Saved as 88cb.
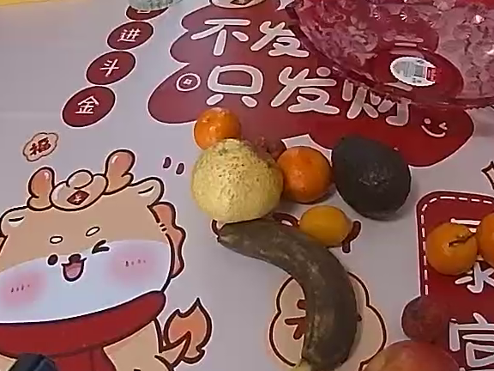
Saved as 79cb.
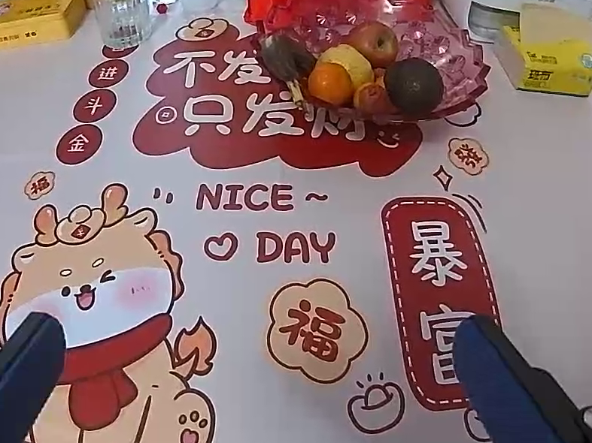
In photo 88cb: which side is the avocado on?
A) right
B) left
A
